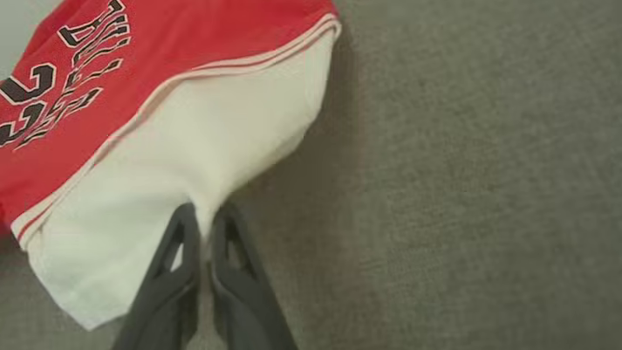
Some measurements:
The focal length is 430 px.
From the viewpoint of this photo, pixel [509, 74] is 0.150 m away.
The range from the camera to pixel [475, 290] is 0.126 m.
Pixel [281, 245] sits 0.154 m from the camera.
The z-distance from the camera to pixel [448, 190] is 0.140 m.
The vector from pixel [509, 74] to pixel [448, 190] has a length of 0.042 m.
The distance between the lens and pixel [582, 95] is 0.138 m.
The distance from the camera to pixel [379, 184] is 0.150 m.
